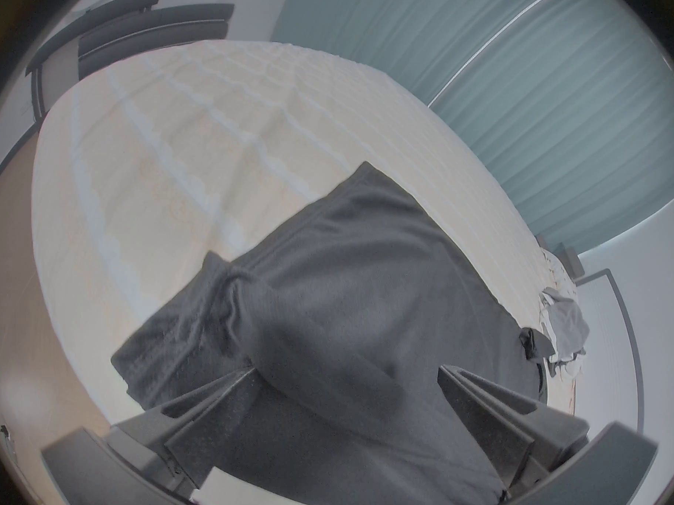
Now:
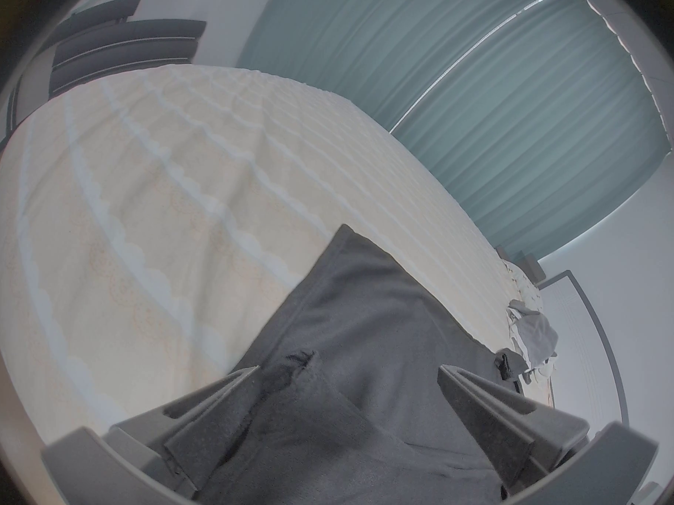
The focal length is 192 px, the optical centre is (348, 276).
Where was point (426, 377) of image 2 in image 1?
[441, 318]
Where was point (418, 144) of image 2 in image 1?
[457, 120]
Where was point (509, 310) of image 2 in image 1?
[541, 295]
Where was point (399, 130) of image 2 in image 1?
[437, 104]
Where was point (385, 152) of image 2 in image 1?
[418, 119]
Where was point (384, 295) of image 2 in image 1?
[402, 227]
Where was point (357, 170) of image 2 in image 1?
[386, 128]
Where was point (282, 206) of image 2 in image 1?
[309, 143]
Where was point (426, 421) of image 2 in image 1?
[436, 364]
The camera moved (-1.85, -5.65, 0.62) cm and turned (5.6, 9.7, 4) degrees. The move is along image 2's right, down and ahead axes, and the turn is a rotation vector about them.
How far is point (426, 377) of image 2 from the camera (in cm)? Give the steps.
Same point in image 1: (441, 318)
Lens distortion: too large to triangulate
Depth ≈ 19.2 cm
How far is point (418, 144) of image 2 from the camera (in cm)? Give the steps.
Same point in image 1: (457, 120)
Lens distortion: too large to triangulate
Depth ≈ 120.8 cm
